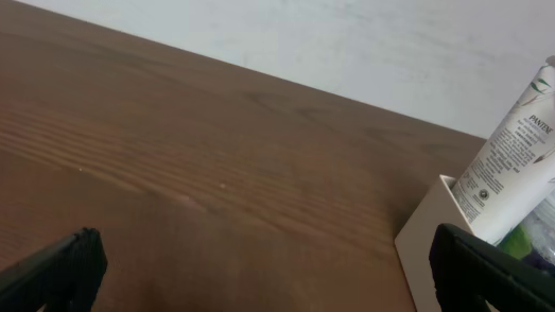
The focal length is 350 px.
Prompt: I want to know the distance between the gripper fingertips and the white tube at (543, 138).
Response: 24.6 centimetres.

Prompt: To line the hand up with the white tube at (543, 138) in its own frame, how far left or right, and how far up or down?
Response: 19.9 centimetres to the right and 4.3 centimetres down.

